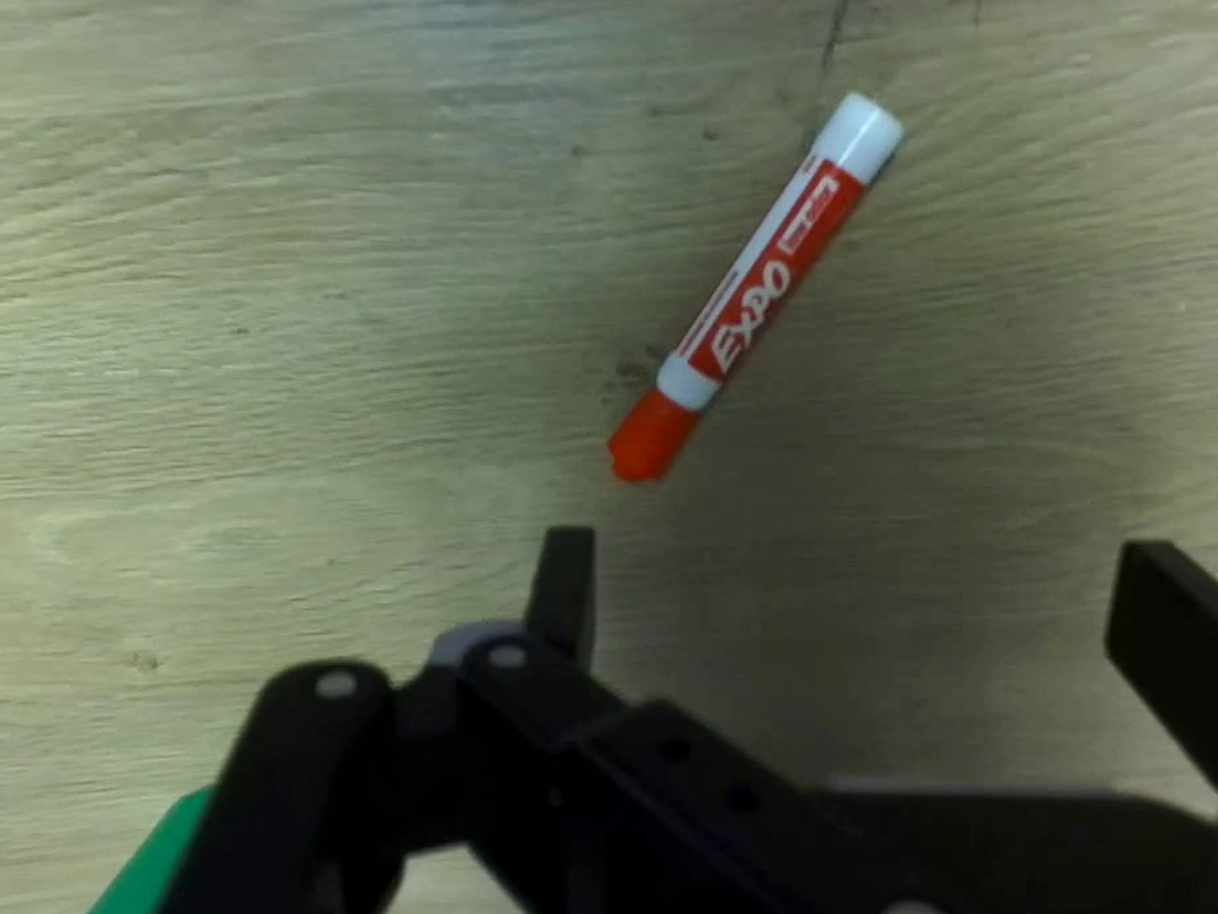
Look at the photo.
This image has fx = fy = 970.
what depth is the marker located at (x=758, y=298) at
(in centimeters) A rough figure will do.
27 cm.
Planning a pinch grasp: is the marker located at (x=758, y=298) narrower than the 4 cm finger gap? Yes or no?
Yes.
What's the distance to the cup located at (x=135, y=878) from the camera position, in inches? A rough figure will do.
11 in.
